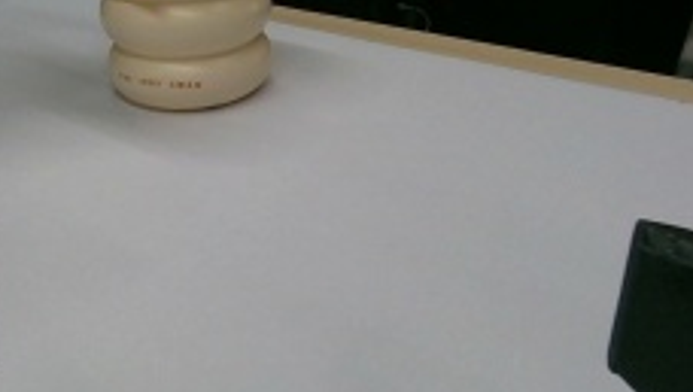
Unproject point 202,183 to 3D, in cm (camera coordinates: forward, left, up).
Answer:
(31.6, 7.1, 0.6)

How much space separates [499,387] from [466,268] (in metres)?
0.059

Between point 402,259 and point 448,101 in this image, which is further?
point 448,101

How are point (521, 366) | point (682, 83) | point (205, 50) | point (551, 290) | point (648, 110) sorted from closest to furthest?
point (521, 366) < point (551, 290) < point (205, 50) < point (648, 110) < point (682, 83)

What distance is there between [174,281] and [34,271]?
0.059 metres

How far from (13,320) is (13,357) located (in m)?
0.020

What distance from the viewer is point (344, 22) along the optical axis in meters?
0.598

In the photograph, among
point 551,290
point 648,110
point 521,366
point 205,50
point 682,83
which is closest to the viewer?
point 521,366

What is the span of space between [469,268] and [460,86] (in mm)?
179

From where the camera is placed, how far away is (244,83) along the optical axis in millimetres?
388

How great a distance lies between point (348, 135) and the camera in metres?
0.363

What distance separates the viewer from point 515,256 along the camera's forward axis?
0.278m

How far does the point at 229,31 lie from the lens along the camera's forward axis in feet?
1.195

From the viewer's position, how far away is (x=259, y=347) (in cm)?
22.7

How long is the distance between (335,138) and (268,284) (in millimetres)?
125

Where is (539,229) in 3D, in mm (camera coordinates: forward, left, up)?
(294, -79, -14)

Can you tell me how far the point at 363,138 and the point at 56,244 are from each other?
169 millimetres

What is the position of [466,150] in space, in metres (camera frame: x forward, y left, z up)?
(0.353, -0.059, 0.023)

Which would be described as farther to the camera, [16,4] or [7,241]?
[16,4]

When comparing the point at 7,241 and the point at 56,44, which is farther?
the point at 56,44

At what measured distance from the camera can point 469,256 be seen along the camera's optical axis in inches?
10.90

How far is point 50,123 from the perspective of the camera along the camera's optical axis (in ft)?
1.212

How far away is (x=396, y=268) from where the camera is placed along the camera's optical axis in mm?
267
